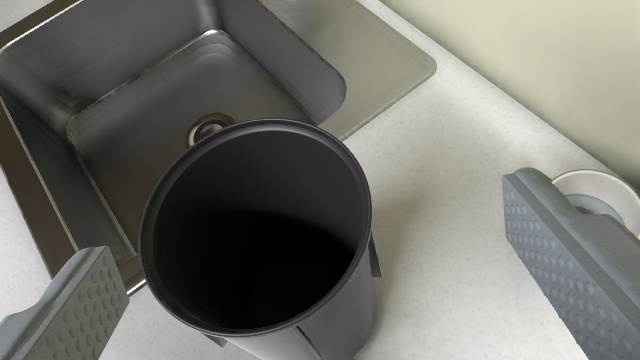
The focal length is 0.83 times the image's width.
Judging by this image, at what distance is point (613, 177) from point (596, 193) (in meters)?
0.029

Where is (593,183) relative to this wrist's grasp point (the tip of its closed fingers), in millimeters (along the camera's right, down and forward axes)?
(235, -14, 297)

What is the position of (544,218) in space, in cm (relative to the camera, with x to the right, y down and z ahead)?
(5.0, 0.9, 11.9)

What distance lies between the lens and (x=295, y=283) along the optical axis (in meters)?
0.533

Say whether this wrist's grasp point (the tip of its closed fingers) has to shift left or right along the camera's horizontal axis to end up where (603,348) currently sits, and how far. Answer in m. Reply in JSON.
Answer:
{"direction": "right", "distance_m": 0.055}

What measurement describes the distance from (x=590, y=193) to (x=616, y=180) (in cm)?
3.3

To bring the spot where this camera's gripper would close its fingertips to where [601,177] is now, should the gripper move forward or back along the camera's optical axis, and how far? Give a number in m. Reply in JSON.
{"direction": "forward", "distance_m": 0.286}

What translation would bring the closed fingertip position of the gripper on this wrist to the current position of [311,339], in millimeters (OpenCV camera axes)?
(-2, 94, 218)

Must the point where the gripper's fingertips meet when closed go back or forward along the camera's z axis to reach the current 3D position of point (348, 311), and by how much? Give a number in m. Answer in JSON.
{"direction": "forward", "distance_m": 0.226}

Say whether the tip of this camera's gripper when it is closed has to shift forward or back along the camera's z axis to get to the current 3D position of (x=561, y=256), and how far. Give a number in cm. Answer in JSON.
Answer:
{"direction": "back", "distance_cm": 4.2}

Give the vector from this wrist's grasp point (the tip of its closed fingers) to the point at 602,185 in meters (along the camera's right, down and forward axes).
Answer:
(0.240, -0.013, 0.294)

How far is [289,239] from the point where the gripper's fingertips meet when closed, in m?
0.389

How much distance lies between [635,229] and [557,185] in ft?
0.218

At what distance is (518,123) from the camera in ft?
1.919

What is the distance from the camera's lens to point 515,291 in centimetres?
49.4

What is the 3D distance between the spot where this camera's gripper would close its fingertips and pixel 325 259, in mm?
394

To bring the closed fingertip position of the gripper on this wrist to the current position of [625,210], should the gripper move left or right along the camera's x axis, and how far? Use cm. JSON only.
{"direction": "right", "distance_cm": 25.7}

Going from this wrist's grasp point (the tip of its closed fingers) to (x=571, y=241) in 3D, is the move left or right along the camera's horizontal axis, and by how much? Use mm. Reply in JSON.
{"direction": "right", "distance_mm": 55}

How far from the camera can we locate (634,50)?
1.400 ft

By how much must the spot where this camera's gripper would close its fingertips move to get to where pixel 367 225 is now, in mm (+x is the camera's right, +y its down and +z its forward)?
(34, 11, 183)
